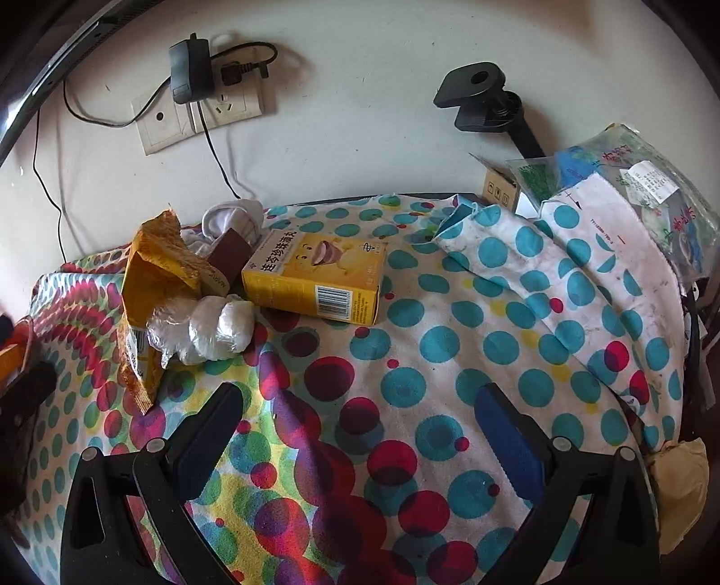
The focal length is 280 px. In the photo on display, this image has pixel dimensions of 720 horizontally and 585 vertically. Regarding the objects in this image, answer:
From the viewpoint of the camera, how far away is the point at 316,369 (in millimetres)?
158

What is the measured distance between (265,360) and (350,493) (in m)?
0.086

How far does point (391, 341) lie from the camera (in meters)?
0.167

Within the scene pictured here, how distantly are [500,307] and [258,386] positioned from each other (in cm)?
16.6

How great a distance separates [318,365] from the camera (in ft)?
0.524

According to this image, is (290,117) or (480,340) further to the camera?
(290,117)

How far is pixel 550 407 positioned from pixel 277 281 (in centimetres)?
17.8

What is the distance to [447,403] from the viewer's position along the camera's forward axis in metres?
0.135

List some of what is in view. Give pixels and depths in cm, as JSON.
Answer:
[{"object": "dotted cloth", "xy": [405, 382], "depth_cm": 14.7}]

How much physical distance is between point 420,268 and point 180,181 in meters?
0.320

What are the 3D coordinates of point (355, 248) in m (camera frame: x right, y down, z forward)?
(-0.003, -0.038, 0.184)

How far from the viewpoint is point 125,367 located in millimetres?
153

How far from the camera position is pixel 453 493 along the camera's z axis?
0.102 m

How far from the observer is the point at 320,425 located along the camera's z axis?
5.23 inches

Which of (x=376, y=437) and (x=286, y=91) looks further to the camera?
(x=286, y=91)

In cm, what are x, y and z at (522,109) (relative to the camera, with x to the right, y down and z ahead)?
(15.6, -18.8, 18.1)

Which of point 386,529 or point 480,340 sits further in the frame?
point 480,340

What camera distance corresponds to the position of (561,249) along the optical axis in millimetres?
164
